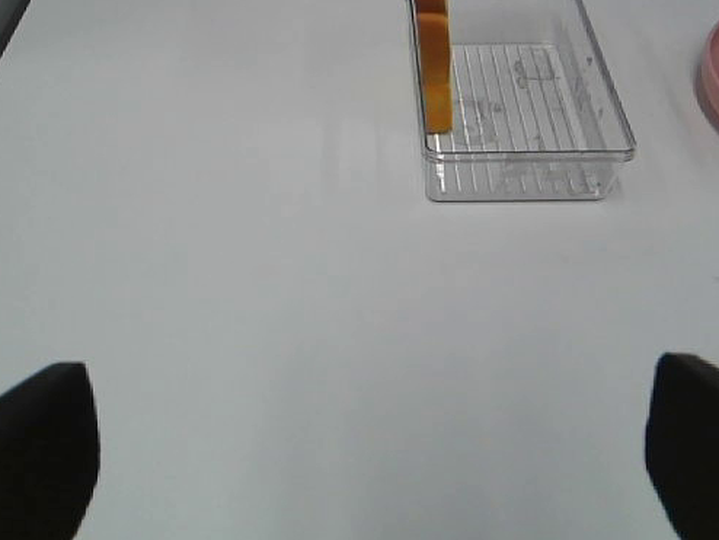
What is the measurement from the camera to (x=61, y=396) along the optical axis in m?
0.109

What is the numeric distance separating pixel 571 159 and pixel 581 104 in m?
0.102

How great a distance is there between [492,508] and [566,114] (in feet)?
0.988

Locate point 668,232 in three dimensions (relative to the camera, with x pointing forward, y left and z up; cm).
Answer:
(45.9, -19.8, 2.4)

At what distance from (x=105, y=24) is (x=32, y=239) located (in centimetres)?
23.3

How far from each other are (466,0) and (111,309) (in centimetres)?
35.2

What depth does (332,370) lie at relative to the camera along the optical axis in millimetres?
400

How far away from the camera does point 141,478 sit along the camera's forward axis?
0.365 metres

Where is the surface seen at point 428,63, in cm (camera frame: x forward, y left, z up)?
(46.3, -4.5, 13.6)

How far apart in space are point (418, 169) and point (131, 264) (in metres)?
0.198

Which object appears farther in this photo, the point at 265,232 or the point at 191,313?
the point at 265,232

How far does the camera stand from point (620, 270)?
44.1 centimetres

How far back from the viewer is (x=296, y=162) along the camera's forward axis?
1.634ft

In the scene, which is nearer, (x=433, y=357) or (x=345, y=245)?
(x=433, y=357)

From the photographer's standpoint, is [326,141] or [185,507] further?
[326,141]

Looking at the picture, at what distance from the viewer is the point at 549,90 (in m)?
0.544

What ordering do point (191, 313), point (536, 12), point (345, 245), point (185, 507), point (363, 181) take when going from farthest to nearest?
point (536, 12) → point (363, 181) → point (345, 245) → point (191, 313) → point (185, 507)

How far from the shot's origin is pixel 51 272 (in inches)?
17.34

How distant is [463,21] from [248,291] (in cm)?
29.4

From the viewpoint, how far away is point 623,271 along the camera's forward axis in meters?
0.441

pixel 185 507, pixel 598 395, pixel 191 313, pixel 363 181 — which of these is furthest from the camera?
pixel 363 181

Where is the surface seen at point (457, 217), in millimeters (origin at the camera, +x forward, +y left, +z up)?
(467, -64, 34)

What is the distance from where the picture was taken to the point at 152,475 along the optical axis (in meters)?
0.366
